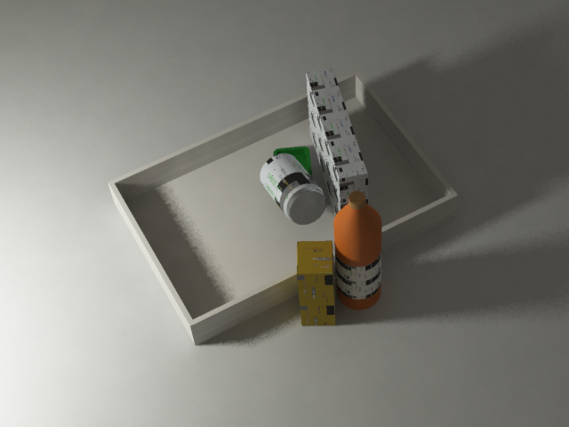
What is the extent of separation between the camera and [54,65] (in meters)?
2.685

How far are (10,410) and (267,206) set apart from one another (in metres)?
0.663

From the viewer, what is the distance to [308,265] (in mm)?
2086

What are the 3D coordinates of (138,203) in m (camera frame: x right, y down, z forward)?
(-0.311, -0.022, 2.427)

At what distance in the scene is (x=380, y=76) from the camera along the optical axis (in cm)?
260.0

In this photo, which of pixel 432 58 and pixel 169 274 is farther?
pixel 432 58

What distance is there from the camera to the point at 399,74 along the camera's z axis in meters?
2.600

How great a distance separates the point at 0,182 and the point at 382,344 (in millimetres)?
917

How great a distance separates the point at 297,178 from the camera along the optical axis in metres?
2.272

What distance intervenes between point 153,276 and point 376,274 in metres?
0.467

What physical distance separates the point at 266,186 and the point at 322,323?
1.031ft

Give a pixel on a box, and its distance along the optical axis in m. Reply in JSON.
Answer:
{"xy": [334, 139], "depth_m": 2.244}

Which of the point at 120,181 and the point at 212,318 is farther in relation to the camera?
the point at 120,181

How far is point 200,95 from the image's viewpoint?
102.36 inches

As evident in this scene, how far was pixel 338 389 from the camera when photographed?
7.036 ft

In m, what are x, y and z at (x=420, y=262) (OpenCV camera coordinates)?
(0.275, 0.099, 2.298)

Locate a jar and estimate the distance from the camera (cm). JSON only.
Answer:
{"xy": [292, 189], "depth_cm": 225.1}

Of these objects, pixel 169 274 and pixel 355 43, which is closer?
pixel 169 274

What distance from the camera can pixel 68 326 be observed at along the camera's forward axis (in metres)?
2.262
